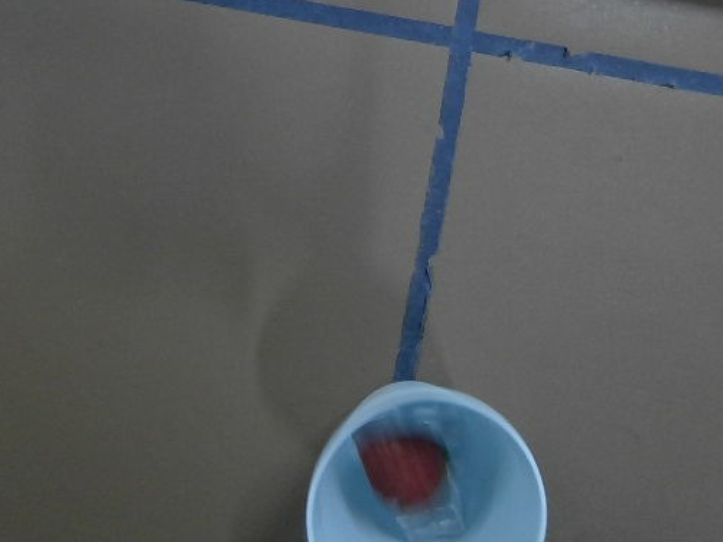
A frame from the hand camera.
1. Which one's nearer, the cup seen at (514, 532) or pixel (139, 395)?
the cup seen at (514, 532)
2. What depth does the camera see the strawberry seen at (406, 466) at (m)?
0.282 m
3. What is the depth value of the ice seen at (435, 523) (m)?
0.273 m
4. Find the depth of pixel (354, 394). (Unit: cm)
29.9 cm
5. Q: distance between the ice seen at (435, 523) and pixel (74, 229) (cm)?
20.0 cm
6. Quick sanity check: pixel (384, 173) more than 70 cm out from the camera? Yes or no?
no
